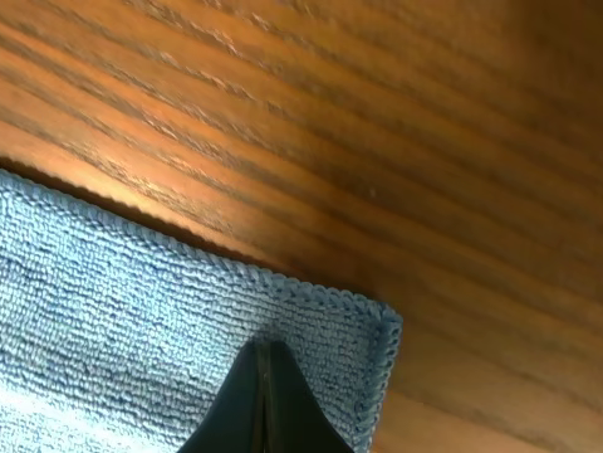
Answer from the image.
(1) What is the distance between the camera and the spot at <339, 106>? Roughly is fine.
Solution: 83mm
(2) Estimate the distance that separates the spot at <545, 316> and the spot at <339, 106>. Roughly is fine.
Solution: 66mm
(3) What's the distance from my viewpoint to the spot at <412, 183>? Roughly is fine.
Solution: 88mm
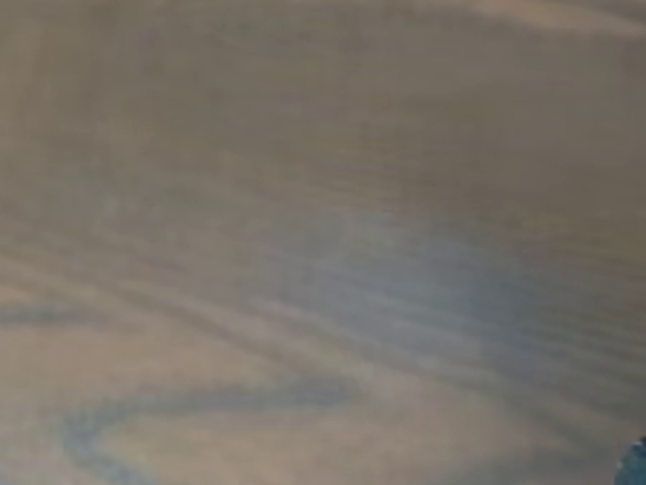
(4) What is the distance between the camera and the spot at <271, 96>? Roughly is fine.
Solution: 414mm
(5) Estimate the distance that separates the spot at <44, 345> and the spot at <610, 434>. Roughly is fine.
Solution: 212mm
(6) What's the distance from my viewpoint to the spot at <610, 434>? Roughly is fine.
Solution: 358mm
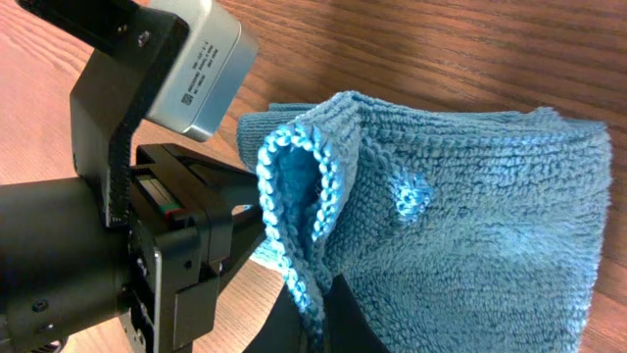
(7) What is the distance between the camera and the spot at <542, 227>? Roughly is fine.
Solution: 130mm
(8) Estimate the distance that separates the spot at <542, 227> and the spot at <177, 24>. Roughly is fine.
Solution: 153mm
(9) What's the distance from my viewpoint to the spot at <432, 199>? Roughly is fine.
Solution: 130mm
